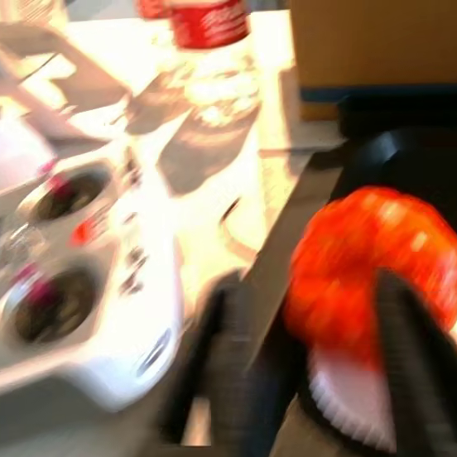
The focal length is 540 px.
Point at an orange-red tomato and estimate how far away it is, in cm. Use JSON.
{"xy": [376, 230], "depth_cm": 22.1}
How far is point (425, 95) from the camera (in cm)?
39.9
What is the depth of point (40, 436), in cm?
27.1
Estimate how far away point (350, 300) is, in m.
0.226
